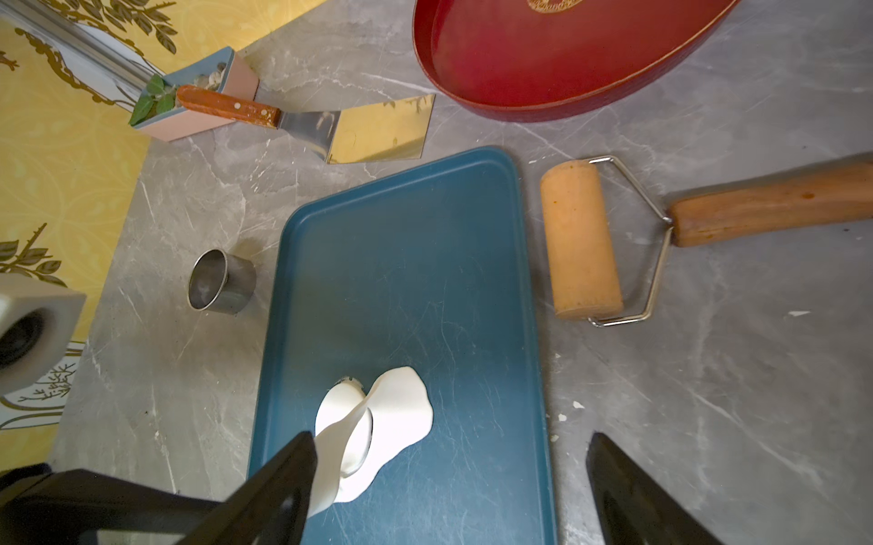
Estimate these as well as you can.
**to point at the wooden roller near x=574, y=182 how must the gripper move in left right and up down**
Right: 8.2 cm, up: 4.8 cm.

**Does the ragged white dough scrap near x=398, y=403 lie on the left-hand or right-hand side of the gripper?**
Left.

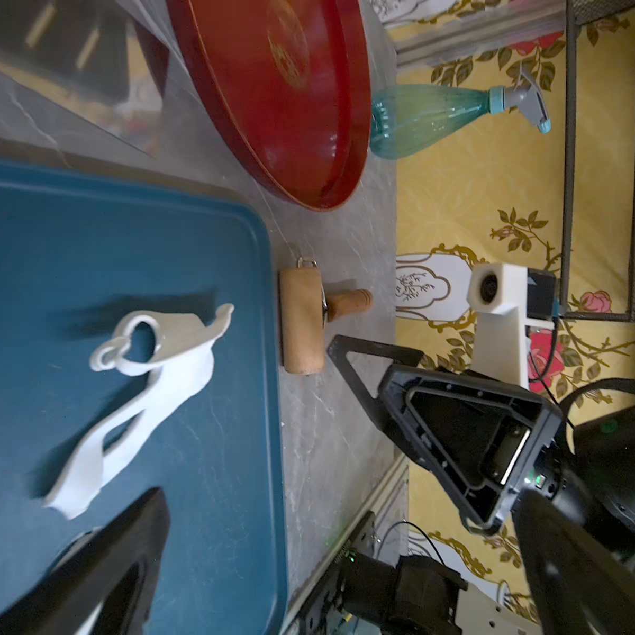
**Does the wooden rolling pin near x=307, y=316 lie on the left-hand or right-hand side of the gripper?**
Left.

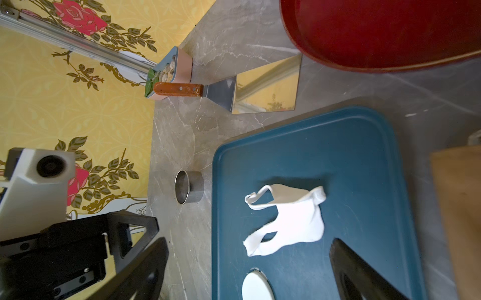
**Does the small white dumpling wrapper near x=256, y=288 lie on the left-hand or right-hand side of the gripper?**
Right.

